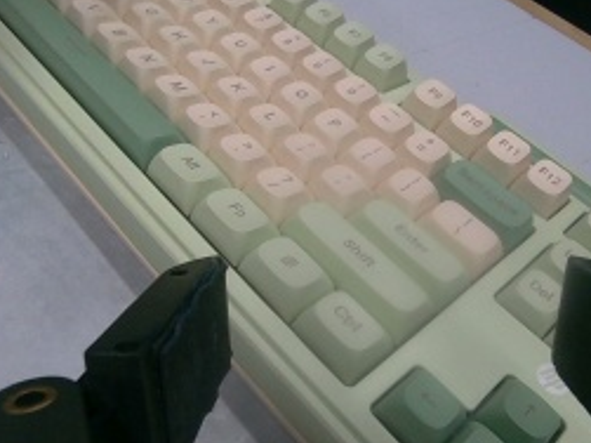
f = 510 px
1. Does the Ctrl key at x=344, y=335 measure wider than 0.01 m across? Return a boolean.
true
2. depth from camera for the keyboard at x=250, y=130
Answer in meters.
In this image, the depth of the keyboard at x=250, y=130 is roughly 0.178 m.
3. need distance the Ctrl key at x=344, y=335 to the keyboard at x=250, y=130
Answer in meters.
The 3D distance between the Ctrl key at x=344, y=335 and the keyboard at x=250, y=130 comes to 0.087 m.
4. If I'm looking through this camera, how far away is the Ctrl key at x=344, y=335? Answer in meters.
As far as I can tell, the Ctrl key at x=344, y=335 is 0.133 m from the camera.
